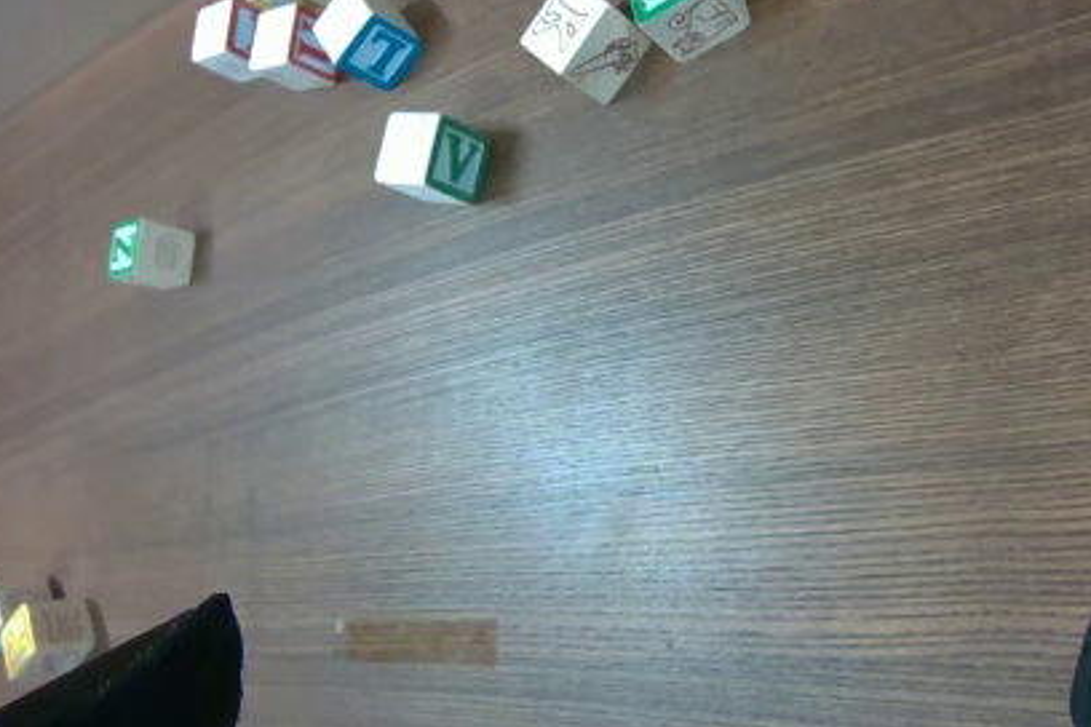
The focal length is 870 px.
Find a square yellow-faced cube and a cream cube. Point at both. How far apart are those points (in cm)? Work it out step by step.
Square yellow-faced cube: pixel (52, 632), depth ≈ 44.6 cm
Cream cube: pixel (586, 41), depth ≈ 30.4 cm
Offset across the image ≈ 38.7 cm
Depth offset = 44.6 − 30.4 = 14.2 cm
Total distance = √(offset across the image² + depth offset²) = √(38.7² + 14.2²) = 41.2 cm
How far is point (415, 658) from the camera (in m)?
0.34
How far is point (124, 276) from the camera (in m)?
0.45
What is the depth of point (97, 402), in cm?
49.7
